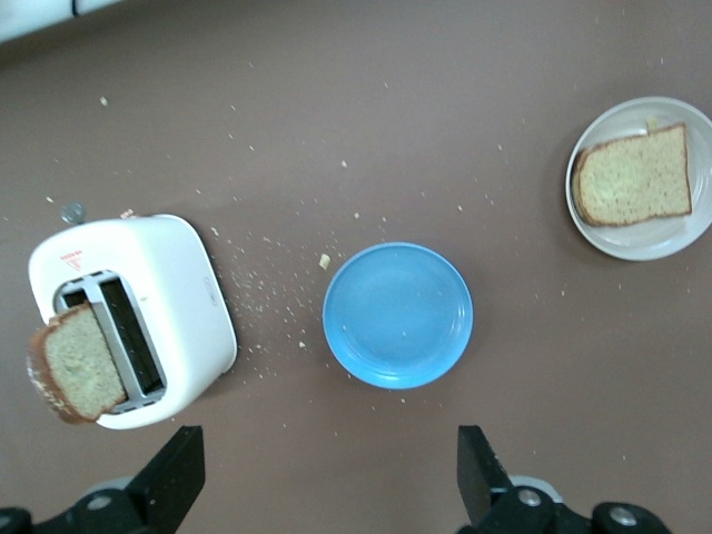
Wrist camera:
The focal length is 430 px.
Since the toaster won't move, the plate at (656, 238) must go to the left in the image to meet it.
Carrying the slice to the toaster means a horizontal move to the left in the frame.
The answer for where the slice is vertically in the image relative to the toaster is up.
